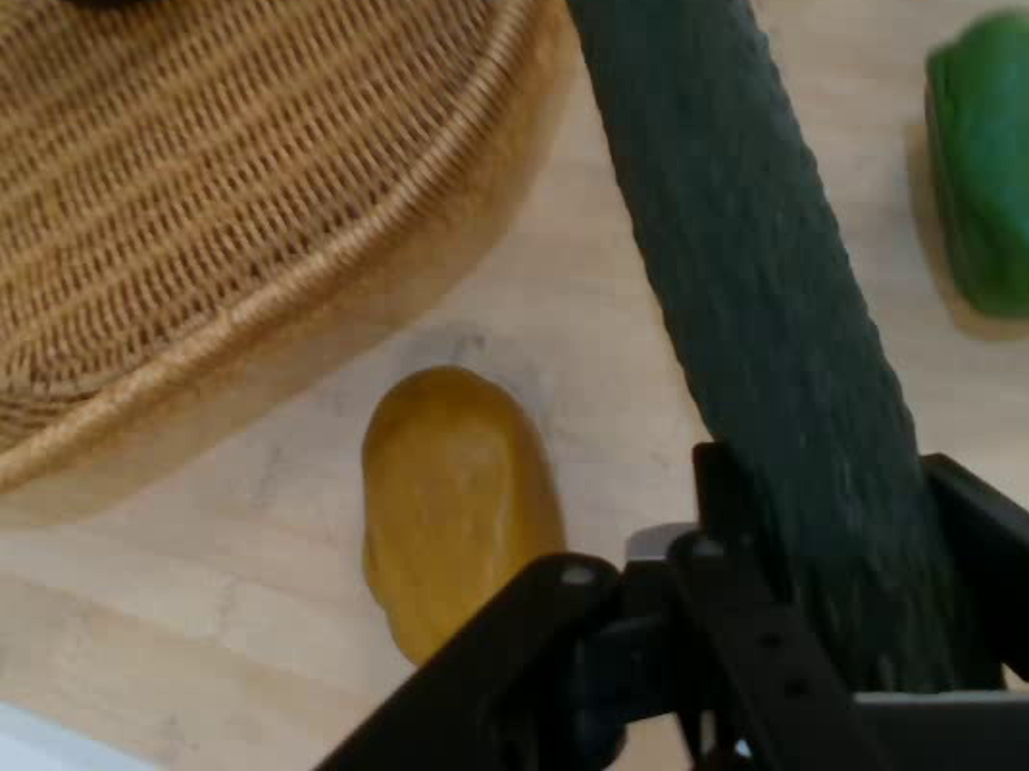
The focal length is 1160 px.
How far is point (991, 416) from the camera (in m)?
0.339
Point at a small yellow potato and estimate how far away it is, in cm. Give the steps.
Position in the image: (456, 498)
Opposite edges: (363, 544), (546, 458)
Apparent size = sqrt((546 - 363)^2 + (544 - 458)^2) = 202 px
Physical size ≈ 6.0 cm
Depth = focal length * physical size / apparent size = 1160 * 6.0 / 202 = 34.5 cm
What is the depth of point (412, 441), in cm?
34.5
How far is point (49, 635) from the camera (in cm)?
42.3
